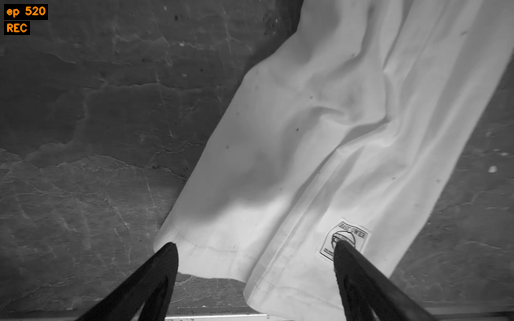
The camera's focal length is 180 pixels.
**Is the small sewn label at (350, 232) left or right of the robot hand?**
right

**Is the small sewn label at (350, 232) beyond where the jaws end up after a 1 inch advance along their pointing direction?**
yes

